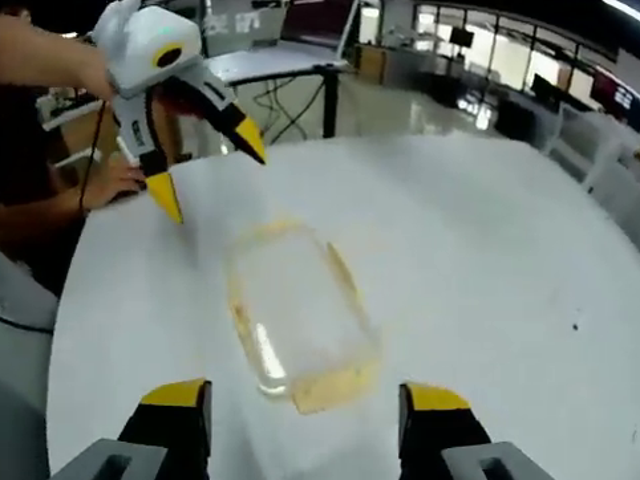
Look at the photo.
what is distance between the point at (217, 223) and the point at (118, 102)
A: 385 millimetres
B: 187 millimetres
B
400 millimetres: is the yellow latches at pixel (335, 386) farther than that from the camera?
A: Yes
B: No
B
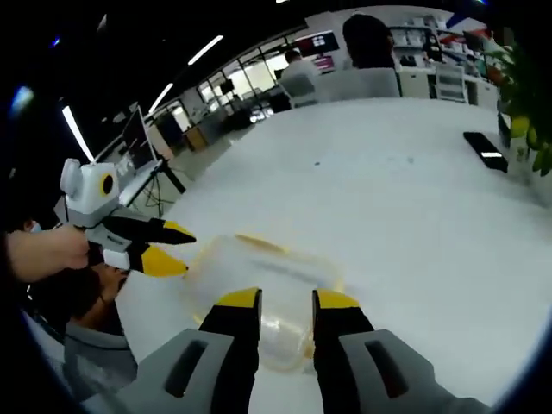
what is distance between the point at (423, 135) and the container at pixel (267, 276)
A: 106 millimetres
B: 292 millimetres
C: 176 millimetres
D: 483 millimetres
D
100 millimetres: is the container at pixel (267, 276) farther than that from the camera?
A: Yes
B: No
A
